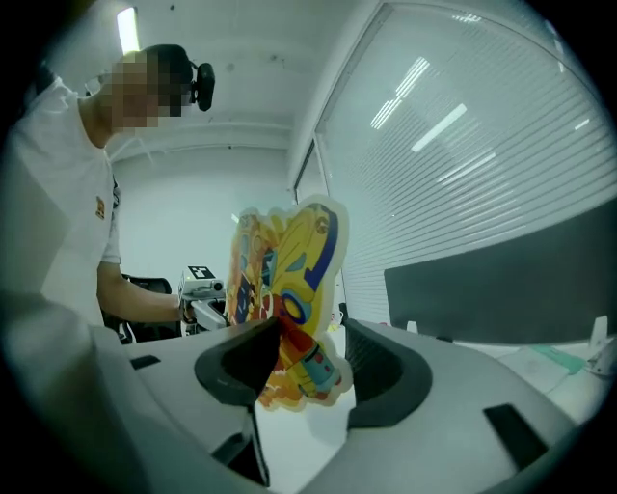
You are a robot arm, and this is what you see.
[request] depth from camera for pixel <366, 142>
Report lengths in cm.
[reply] It's about 64 cm away.
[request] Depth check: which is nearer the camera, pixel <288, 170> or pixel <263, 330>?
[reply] Pixel <263, 330> is closest.
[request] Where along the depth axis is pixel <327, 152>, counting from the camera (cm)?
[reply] Estimated at 105 cm.
